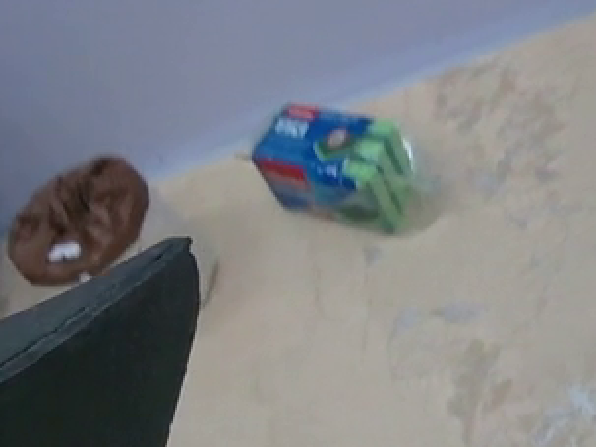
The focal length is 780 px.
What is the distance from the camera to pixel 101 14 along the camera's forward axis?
0.686 metres

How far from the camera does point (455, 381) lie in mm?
541

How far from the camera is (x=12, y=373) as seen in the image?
9.1 cm

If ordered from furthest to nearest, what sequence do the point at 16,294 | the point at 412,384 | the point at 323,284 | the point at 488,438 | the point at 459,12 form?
the point at 16,294
the point at 459,12
the point at 323,284
the point at 412,384
the point at 488,438

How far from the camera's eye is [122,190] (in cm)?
61.5

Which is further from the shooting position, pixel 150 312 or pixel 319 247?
pixel 319 247

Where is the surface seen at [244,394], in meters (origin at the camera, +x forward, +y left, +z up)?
(0.607, 0.037, -0.128)

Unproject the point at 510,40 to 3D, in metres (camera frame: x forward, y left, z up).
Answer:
(0.714, -0.203, 0.176)

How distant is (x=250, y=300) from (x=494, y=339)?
211 millimetres

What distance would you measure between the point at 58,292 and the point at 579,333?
1.267 feet

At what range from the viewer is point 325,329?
2.007ft

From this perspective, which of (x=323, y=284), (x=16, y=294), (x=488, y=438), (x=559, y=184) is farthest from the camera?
(x=16, y=294)

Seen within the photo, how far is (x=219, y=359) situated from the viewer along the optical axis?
63.8 centimetres

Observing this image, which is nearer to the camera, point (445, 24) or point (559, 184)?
point (559, 184)

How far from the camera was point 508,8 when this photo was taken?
0.715m

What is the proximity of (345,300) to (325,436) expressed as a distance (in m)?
0.108

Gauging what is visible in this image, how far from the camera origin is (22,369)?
0.307 ft

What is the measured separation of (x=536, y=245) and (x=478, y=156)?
107 millimetres

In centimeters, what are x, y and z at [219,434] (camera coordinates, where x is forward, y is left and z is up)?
(59.7, 5.5, -15.3)

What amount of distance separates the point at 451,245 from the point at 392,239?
5.1cm

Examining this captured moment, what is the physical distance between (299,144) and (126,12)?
196 mm

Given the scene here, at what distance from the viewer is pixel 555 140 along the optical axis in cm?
62.2

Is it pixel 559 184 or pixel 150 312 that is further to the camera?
pixel 559 184
